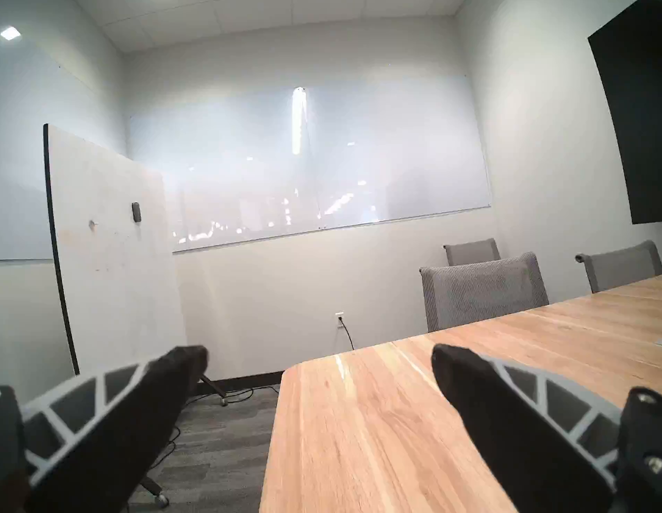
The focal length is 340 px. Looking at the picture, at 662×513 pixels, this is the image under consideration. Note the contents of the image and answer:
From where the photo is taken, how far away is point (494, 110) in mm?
2580

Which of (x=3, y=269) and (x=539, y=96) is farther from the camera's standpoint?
(x=539, y=96)

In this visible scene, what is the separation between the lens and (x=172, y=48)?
8.797ft

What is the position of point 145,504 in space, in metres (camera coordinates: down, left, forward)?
(1.161, 0.863, 1.347)

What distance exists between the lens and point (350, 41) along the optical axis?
2793 mm

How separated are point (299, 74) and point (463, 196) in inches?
68.08

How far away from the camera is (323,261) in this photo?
273.8 centimetres

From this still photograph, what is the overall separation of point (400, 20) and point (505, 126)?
1.37m

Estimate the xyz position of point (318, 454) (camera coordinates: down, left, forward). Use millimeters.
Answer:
(287, 16, 466)

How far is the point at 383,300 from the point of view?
9.064ft

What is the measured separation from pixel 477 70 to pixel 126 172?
280.4 cm

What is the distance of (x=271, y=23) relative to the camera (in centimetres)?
268.1

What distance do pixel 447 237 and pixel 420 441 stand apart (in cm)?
253.5

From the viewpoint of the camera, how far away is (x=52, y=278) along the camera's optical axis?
1585mm

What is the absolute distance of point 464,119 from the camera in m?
2.85

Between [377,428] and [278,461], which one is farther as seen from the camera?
[377,428]

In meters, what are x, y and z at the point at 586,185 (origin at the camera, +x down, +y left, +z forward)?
(-0.419, -1.492, 1.824)

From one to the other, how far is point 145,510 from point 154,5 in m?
3.18

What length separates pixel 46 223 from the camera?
159.1 centimetres

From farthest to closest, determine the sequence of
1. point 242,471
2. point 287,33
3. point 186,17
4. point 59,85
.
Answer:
point 287,33
point 186,17
point 59,85
point 242,471

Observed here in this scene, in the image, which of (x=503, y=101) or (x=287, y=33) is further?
(x=287, y=33)

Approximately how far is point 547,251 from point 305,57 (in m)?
2.45

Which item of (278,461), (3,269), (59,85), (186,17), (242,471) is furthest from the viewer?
(186,17)
